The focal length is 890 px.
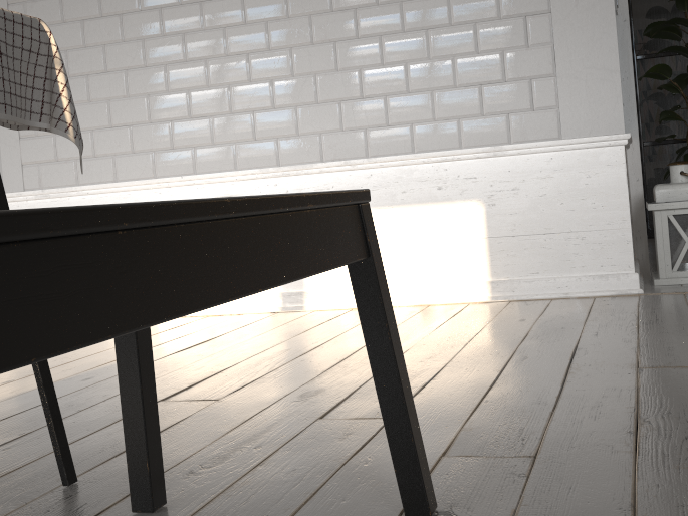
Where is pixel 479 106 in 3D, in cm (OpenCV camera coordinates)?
(52, -58, 336)

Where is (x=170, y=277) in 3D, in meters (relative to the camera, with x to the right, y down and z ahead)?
(-0.13, 0.01, 0.69)

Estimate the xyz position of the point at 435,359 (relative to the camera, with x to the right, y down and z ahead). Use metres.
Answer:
(0.24, 0.27, 2.36)

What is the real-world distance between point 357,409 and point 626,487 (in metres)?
0.74

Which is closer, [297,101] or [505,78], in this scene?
[505,78]

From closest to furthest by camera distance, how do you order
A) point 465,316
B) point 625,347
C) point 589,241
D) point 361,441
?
point 361,441
point 625,347
point 465,316
point 589,241

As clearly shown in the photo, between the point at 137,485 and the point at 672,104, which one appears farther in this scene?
the point at 672,104

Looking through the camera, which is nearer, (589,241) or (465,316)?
(465,316)

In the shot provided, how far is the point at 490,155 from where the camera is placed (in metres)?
3.38

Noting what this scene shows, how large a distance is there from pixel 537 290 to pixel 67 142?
2136 millimetres

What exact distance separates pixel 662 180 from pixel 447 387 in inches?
169

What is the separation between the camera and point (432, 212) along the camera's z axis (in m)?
3.49

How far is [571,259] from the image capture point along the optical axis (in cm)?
333

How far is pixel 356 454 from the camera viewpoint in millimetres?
1571

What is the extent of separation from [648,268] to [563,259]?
65 centimetres

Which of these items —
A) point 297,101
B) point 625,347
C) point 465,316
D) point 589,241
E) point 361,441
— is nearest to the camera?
point 361,441

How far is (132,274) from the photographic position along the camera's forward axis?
0.65 m

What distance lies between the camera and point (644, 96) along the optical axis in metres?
5.79

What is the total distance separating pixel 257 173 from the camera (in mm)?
3685

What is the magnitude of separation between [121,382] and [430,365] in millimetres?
1098

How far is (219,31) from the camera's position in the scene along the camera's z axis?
3680 millimetres

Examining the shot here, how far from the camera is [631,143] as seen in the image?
12.2ft

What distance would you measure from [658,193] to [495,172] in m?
0.65
